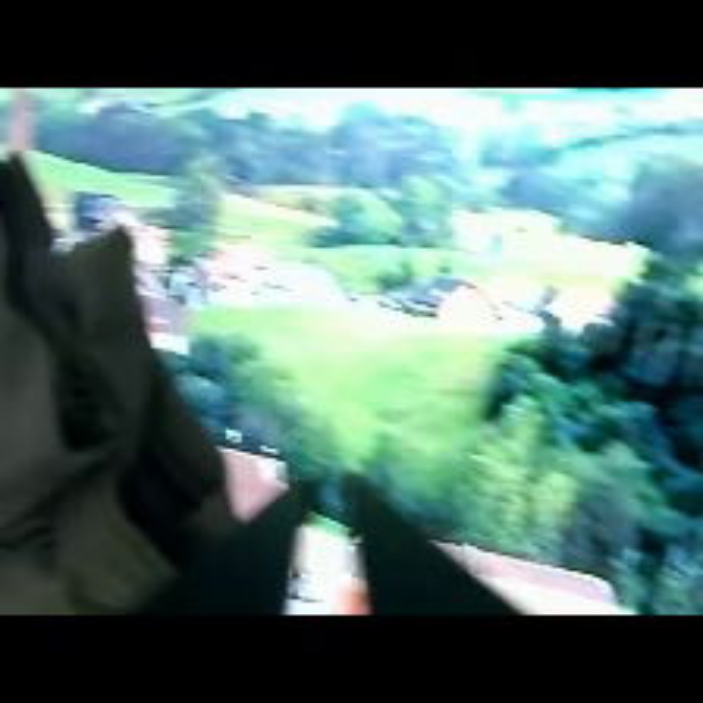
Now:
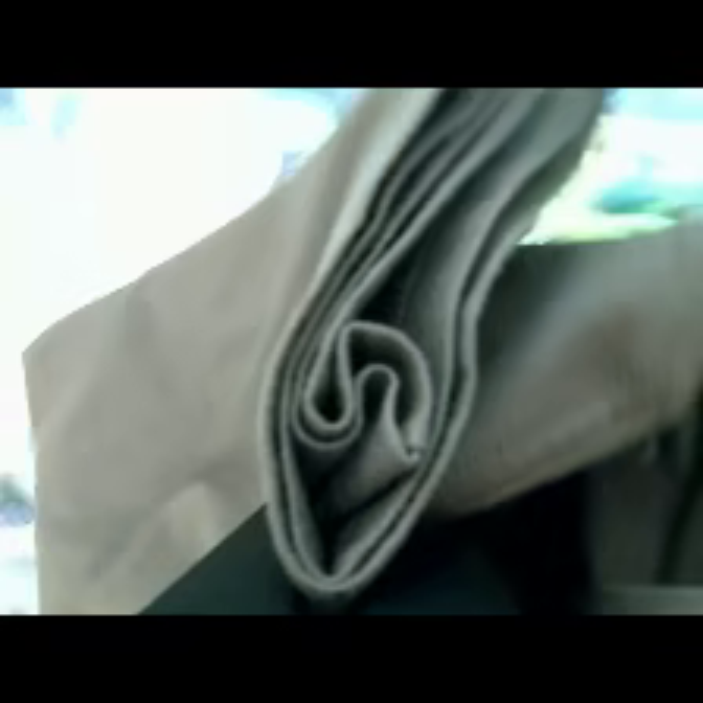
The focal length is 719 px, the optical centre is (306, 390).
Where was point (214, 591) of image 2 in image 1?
on the gripper
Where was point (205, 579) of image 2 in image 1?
on the gripper
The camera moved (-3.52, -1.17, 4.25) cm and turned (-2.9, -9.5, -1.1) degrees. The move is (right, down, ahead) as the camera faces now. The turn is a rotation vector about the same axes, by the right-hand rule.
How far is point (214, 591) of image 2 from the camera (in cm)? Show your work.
Match in image 1: it moves with the camera, so can't triangulate
Depth ≈ 10.5 cm
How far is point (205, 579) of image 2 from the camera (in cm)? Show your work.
Match in image 1: it moves with the camera, so can't triangulate
Depth ≈ 10.9 cm
